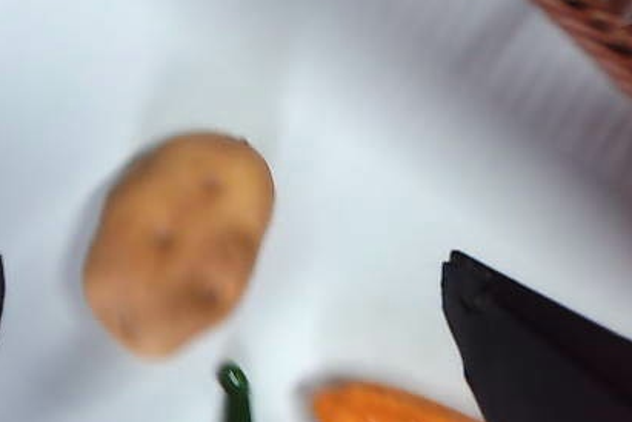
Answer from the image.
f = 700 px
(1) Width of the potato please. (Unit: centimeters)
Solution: 6.4 cm
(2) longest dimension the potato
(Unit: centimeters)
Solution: 9.0 cm
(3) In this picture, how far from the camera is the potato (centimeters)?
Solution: 25.9 cm
